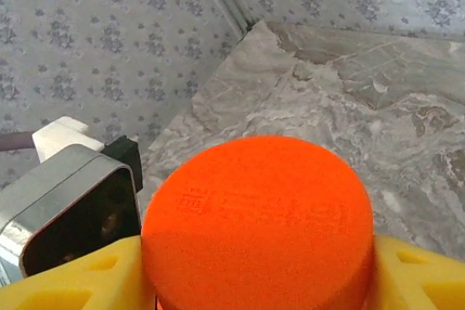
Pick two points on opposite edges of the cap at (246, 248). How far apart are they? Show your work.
Physical span ≈ 4.7 cm
Edge pixels: (142, 248), (373, 248)
Apparent span = 373 - 142 = 231 px
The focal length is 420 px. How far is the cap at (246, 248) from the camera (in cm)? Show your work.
Depth = focal length * physical span / apparent span = 420 * 4.7 / 231 = 8.5 cm
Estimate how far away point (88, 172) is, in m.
0.13
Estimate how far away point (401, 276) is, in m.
0.07
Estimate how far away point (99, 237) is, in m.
0.13
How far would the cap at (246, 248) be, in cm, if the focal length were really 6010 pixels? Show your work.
Depth = focal length * physical span / apparent span = 6010 * 4.7 / 231 = 122.3 cm
